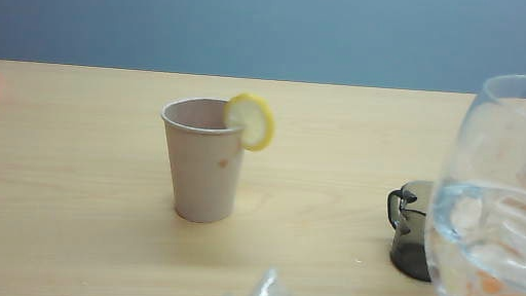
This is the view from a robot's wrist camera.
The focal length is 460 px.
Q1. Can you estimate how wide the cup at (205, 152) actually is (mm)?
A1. Around 61 millimetres, I'd say.

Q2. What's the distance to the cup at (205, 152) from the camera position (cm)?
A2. The depth is 37.0 centimetres.

